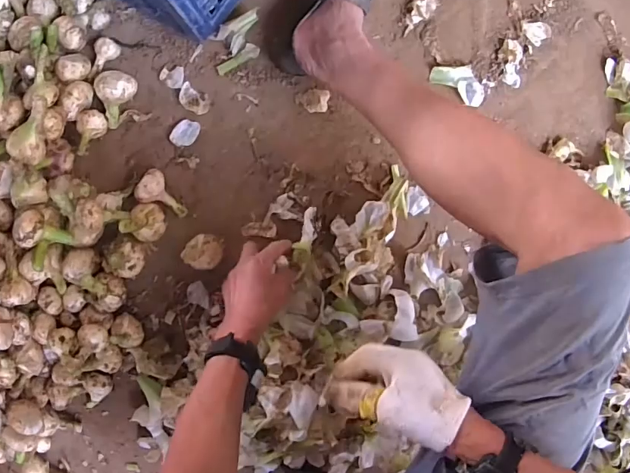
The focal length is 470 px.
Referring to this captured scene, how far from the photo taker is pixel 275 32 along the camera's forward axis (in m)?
0.62

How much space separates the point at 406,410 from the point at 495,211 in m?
0.20

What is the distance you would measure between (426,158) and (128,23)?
48.3 cm

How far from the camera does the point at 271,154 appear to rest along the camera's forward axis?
650 mm

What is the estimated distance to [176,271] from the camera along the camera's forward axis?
2.177ft

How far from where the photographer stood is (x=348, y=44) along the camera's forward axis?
0.52 metres

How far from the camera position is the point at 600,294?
32.4cm

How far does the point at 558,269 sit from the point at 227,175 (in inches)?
17.93

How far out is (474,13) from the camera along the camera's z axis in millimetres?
629

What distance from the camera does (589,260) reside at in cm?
32.7

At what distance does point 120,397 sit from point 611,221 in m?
0.73

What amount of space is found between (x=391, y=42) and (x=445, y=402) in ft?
1.63

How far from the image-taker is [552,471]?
1.066 ft

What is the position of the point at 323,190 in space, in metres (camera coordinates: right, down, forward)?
(0.012, -0.065, 0.654)

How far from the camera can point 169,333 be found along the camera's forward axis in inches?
26.35

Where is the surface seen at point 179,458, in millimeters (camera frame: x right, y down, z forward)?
(-124, 205, 383)

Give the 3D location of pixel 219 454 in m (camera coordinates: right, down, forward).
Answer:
(-0.089, 0.207, 0.403)
